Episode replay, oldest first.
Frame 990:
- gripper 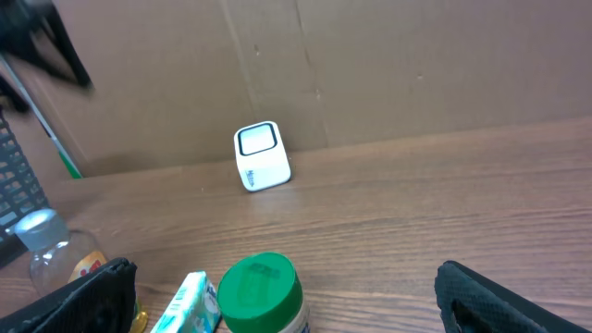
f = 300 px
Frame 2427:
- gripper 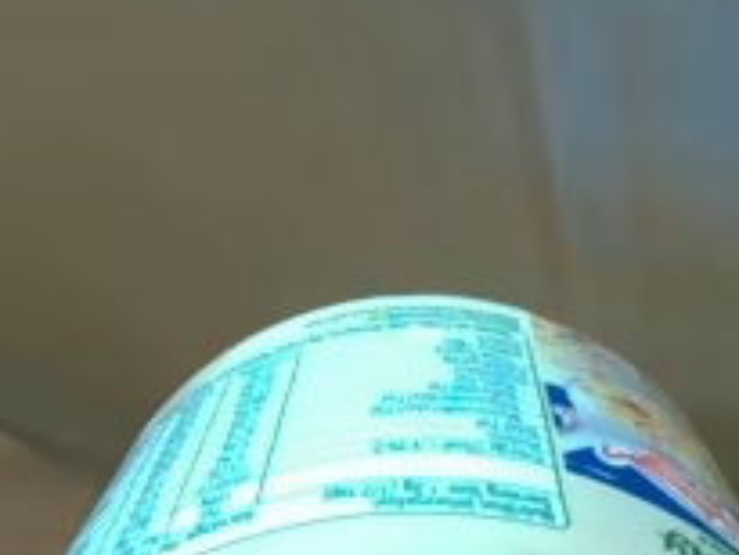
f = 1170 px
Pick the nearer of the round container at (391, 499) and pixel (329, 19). Closer: the round container at (391, 499)
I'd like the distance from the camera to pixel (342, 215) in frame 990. It's about 16.7 inches away.
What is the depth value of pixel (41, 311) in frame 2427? I'd say 14.8 inches.
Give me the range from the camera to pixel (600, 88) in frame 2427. 7.7 inches, roughly.
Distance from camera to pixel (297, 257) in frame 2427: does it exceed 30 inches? no
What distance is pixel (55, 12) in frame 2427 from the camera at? I'd estimate 10.9 inches.
